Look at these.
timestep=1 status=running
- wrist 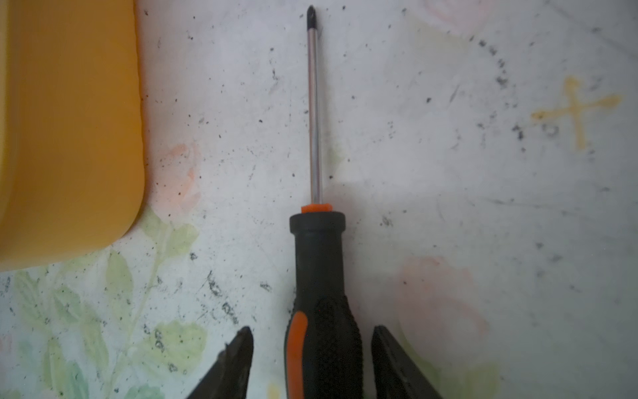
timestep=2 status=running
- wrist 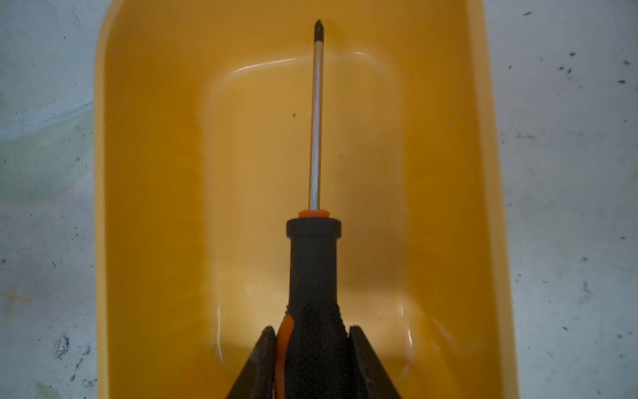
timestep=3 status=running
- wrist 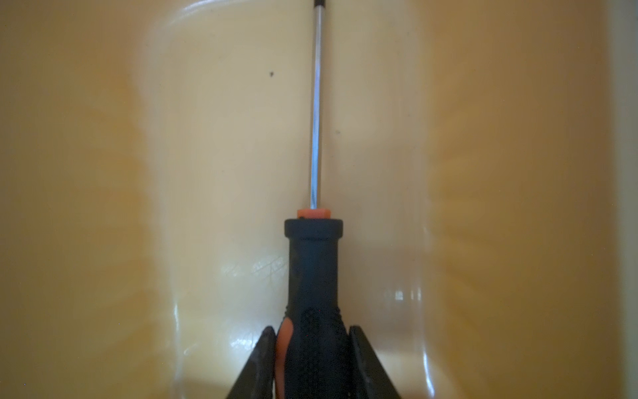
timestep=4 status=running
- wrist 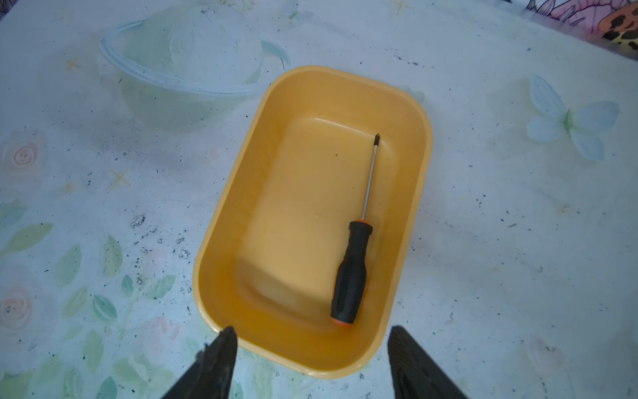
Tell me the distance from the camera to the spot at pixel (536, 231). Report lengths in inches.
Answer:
Approximately 9.6 inches.
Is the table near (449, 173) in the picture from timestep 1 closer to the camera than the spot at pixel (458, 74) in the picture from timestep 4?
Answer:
Yes.
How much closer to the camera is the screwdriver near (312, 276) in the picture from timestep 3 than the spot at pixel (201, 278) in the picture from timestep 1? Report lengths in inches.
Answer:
1.5 inches.
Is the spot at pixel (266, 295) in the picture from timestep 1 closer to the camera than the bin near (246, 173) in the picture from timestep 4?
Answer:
Yes.
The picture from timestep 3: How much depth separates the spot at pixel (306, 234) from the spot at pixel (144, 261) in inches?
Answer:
Approximately 0.8 inches.
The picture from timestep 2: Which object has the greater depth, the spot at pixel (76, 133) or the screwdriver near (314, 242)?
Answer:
The spot at pixel (76, 133).
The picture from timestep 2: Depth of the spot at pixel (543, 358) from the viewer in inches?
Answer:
Approximately 5.1 inches.
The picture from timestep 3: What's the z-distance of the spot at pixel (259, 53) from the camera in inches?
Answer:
Approximately 4.2 inches.
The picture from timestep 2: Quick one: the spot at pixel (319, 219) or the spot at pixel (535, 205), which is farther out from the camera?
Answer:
The spot at pixel (535, 205).
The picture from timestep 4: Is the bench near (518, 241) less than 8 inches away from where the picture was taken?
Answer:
No.
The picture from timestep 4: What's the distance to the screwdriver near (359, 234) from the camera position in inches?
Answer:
Approximately 9.1 inches.
